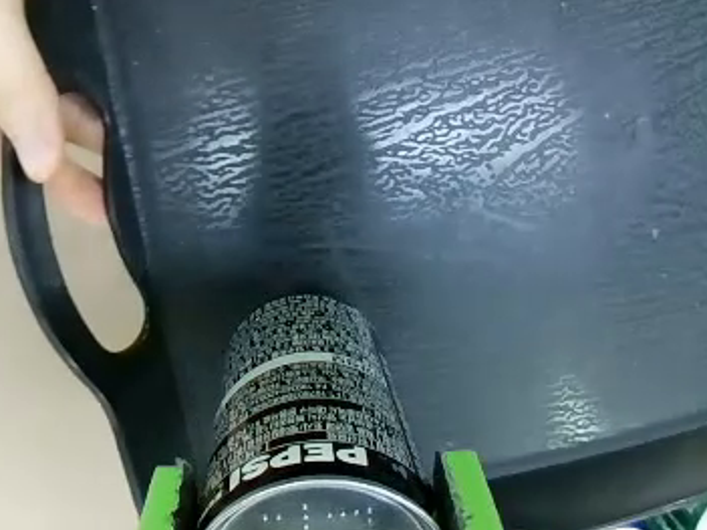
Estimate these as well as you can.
What's the distance to the spot at (335,226) from the camera position? Tell me briefly.

Maybe 26.5 cm.

How far into the scene is the spot at (470,75), counting from the camera? Tell me briefly.

Its depth is about 25.9 cm.

Find the depth of the spot at (444,333). Tell me briefly.

The depth is 28.1 cm.

